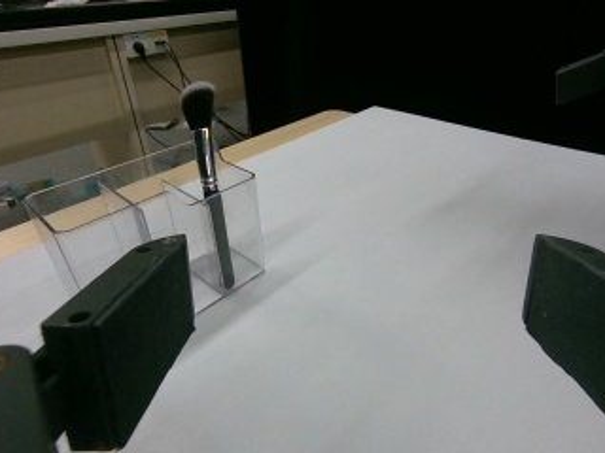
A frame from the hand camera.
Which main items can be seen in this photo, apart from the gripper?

A brush, a clear divided container, a table with a white covering, and cables at an outlet

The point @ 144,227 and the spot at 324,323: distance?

5.3 inches

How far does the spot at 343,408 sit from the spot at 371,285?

4.4 inches

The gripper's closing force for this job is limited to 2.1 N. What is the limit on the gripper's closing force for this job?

2.1 N

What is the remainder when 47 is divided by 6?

5

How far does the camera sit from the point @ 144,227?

9.6 inches

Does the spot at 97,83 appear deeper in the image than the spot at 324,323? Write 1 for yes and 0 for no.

1

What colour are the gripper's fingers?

Black

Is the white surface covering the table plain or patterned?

Plain

